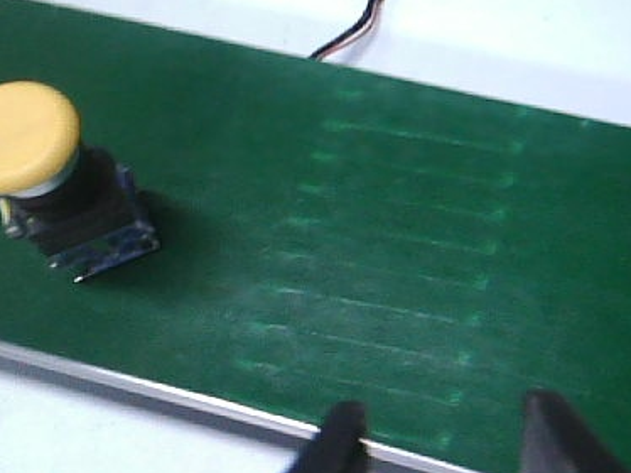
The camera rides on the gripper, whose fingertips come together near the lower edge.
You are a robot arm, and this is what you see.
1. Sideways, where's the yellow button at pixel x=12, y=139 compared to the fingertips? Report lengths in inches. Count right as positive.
-5.0
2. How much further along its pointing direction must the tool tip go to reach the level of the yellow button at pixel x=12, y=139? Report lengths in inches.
5.3
